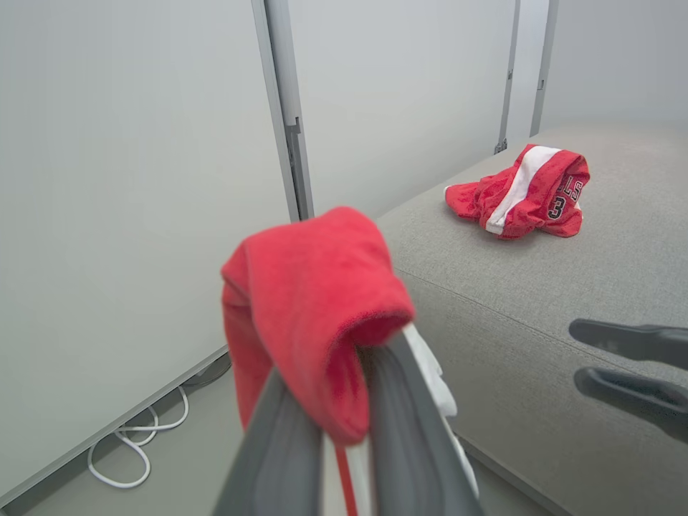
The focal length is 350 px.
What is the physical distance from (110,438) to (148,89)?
2.172 feet

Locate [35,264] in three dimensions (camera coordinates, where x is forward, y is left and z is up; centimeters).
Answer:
(49.1, 43.5, -1.0)

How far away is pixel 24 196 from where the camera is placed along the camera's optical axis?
0.459 metres

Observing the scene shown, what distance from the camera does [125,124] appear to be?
51.6 centimetres

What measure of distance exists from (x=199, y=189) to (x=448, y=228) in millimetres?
438

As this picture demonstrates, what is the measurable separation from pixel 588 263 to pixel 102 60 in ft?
2.289

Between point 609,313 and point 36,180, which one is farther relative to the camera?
point 36,180

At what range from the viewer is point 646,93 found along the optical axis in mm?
1025

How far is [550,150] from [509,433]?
368mm

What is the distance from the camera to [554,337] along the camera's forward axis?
1.217 feet

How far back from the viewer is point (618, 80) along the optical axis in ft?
3.487

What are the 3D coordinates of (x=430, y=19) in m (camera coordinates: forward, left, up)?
(0.890, -0.228, 0.631)

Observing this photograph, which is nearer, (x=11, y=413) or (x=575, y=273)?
(x=575, y=273)

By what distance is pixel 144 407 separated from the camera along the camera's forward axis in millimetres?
685

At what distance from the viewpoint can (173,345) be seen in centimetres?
69.0

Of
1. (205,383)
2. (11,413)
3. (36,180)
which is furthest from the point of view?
(205,383)

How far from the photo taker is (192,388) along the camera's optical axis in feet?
2.584

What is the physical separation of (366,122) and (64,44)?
606 millimetres

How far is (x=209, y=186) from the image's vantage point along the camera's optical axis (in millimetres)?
642

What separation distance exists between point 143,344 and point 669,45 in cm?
155.8

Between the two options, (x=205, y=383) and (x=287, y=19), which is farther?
(x=205, y=383)

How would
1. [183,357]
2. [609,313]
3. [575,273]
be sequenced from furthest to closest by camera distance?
[183,357] → [575,273] → [609,313]

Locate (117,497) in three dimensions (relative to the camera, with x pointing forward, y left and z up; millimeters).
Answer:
(606, 391, -413)
